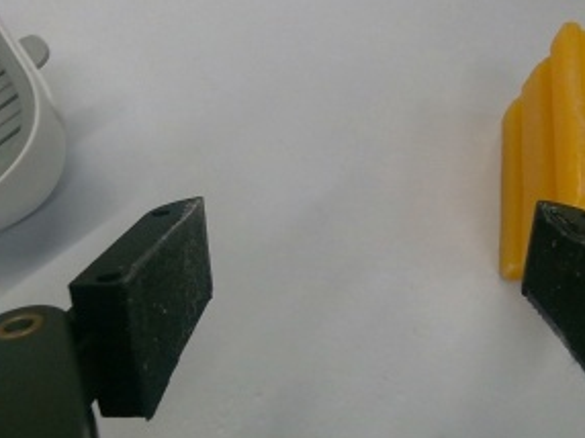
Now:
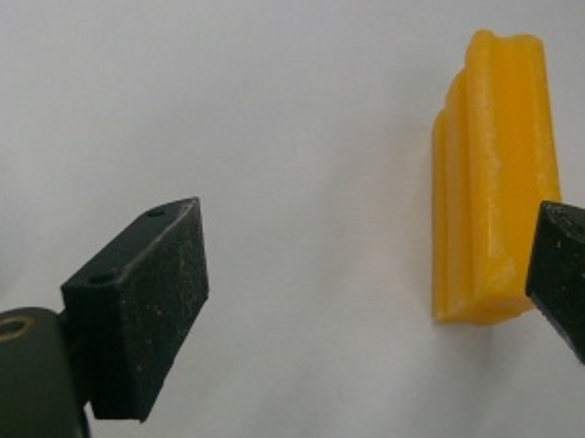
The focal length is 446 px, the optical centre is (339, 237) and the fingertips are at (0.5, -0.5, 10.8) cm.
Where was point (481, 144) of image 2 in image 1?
[570, 109]
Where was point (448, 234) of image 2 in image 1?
[525, 195]
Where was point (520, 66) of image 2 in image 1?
out of view
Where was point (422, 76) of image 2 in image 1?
[495, 75]
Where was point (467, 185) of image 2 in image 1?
[550, 148]
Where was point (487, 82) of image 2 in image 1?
[576, 61]
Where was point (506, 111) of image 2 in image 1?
out of view
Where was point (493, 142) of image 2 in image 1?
[581, 107]
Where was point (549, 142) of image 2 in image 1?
out of view
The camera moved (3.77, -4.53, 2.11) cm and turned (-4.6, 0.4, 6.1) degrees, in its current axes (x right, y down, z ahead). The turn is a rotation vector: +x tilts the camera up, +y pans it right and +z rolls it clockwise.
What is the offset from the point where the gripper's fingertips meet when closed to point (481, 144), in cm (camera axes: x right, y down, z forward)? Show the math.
In image 1: (570, 109)
Lens distortion: small
With the camera's turn undone = (570, 109) rotated by (4.6, -0.4, -6.1) degrees = (556, 45)
Shift in y = 45 − 144 = -99 px
Pixels from centre = 45 − 237 = -192 px
Depth = (focal length × move down − pixels from centre × move ahead) ÷ shift = (446 × (-4.53) − (-192) × 2.11) ÷ (-99) = (-2020.38 − (-405.12)) ÷ (-99) = -1615.26 ÷ (-99) = 16.3 cm
Right of the camera = (x − centre x) × depth ÷ focal length = (481 − 339) × 16.3 ÷ 446 = 5.2 cm
Down from the camera = (y − centre y) × depth ÷ focal length = (144 − 237) × 16.3 ÷ 446 = -3.4 cm
From the fingertips = (right, down, depth) − fingertips = (5.2, -3.4, 16.3) − (0.5, -0.5, 10.8) = (4.7, -2.9, 5.5) cm
Between the fingers? no
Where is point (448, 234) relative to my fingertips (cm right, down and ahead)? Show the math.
In image 1: (525, 195)
Lens distortion: small
With the camera's turn undone = (525, 195) rotated by (4.6, -0.4, -6.1) degrees = (516, 139)
Shift in y = 139 − 234 = -95 px
Pixels from centre = 139 − 237 = -98 px
Depth = (focal length × move down − pixels from centre × move ahead) ÷ shift = (446 × (-4.53) − (-98) × 2.11) ÷ (-95) = (-2020.38 − (-206.78)) ÷ (-95) = -1813.6 ÷ (-95) = 19.1 cm
Right of the camera = (x − centre x) × depth ÷ focal length = (448 − 339) × 19.1 ÷ 446 = 4.7 cm
Down from the camera = (y − centre y) × depth ÷ focal length = (234 − 237) × 19.1 ÷ 446 = -0.1 cm
From the fingertips = (right, down, depth) − fingertips = (4.7, -0.1, 19.1) − (0.5, -0.5, 10.8) = (4.2, 0.4, 8.3) cm
Between the fingers? no
